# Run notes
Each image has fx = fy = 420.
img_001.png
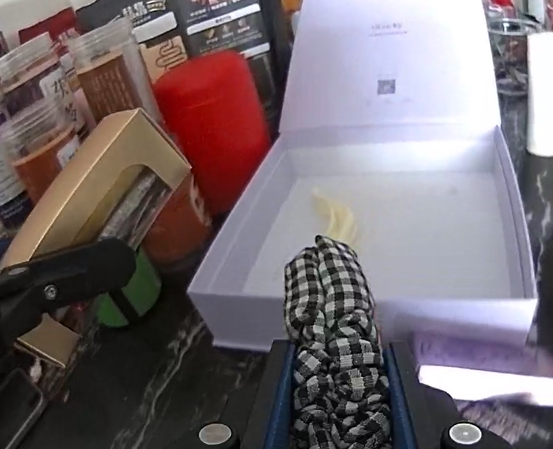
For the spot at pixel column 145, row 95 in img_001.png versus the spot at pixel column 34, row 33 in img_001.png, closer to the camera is the spot at pixel column 145, row 95 in img_001.png.
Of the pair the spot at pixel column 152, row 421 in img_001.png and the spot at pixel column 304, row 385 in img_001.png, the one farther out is the spot at pixel column 152, row 421 in img_001.png.
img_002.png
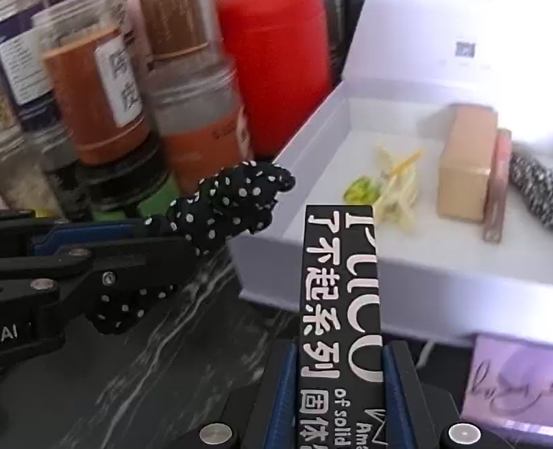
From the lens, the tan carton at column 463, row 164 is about 26.2 centimeters away.
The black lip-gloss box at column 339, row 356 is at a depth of 11.6 centimeters.
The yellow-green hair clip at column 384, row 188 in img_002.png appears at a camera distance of 29.4 centimeters.
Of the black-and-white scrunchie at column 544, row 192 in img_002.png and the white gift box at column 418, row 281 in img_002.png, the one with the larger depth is the black-and-white scrunchie.
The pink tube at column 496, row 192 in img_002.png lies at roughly 27.0 centimeters from the camera.
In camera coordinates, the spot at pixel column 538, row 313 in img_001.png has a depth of 24.6 centimeters.
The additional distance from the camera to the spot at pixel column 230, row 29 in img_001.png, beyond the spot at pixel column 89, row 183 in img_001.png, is 29.9 centimeters.
